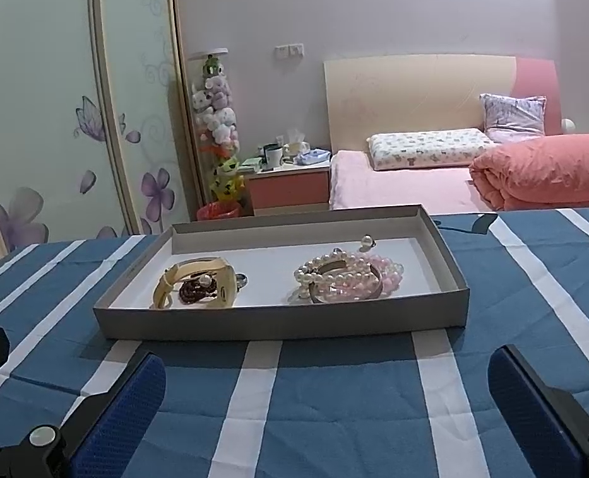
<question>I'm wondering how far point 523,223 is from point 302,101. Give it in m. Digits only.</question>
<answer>1.97</answer>
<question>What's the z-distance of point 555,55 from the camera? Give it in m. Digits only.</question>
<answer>1.87</answer>
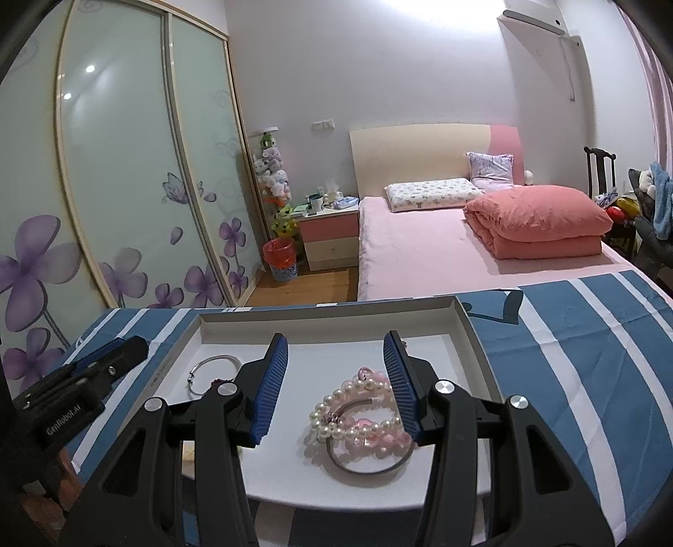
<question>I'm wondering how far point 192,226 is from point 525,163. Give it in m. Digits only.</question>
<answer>2.66</answer>
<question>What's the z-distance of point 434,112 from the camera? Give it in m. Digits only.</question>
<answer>1.67</answer>
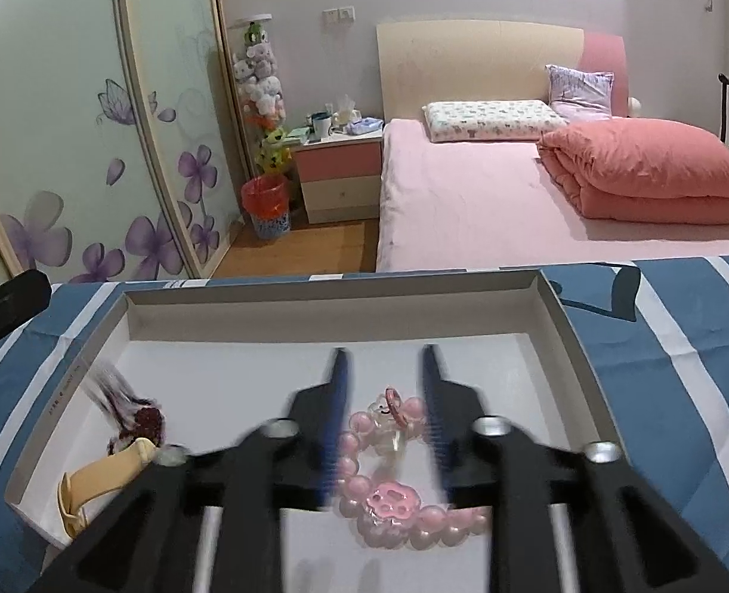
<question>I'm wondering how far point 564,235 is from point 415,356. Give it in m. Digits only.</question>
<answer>0.82</answer>
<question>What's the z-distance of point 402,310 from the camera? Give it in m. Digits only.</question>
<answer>0.24</answer>
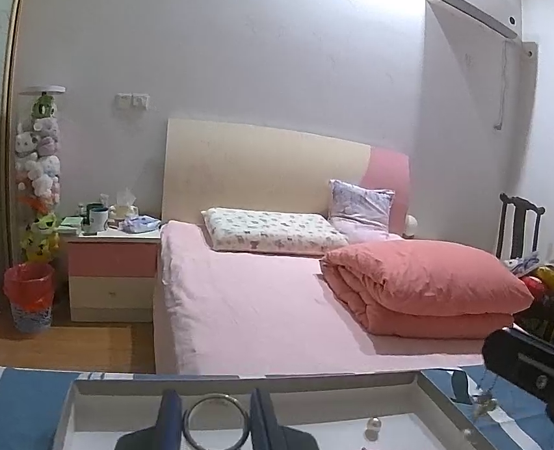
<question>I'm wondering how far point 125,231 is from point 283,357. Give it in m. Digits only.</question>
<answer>1.15</answer>
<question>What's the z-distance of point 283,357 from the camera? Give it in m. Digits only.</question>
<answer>0.99</answer>
